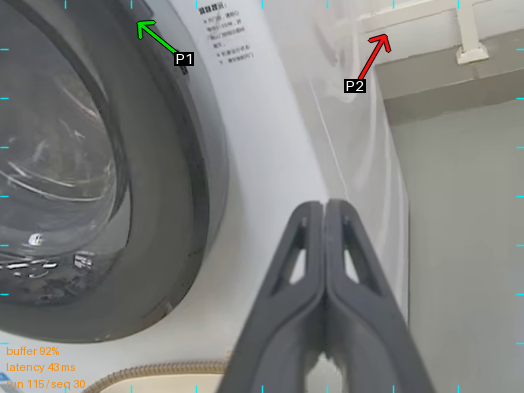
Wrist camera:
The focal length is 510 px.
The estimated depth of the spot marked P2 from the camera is 1244mm.
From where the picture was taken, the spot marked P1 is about 342mm away.
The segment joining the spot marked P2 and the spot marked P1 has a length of 1023mm.
